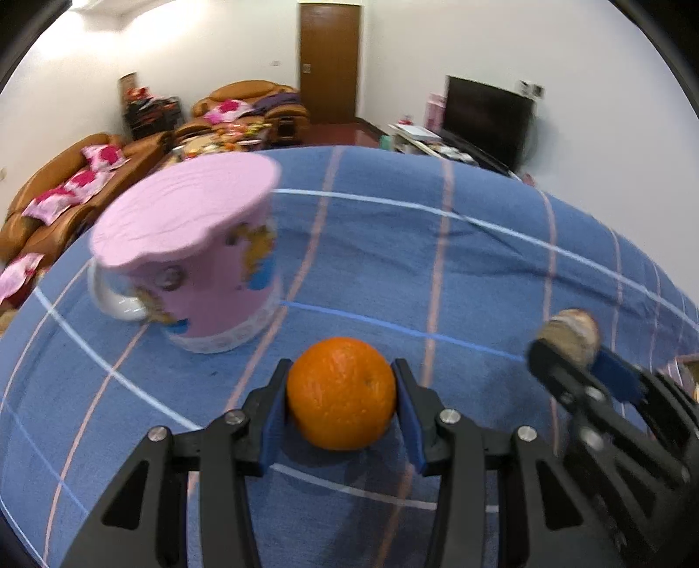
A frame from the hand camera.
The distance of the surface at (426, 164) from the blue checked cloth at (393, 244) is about 7.4 cm.
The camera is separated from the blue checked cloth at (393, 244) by 18.0 cm.
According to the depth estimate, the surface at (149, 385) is 11.9 cm from the camera.
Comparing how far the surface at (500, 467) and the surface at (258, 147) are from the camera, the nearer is the surface at (500, 467).
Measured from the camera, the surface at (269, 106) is 241.7 cm away.
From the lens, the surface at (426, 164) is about 18.2 cm away.
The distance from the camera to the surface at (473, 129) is 126.1 cm.
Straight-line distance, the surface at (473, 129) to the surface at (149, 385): 183.0 cm.
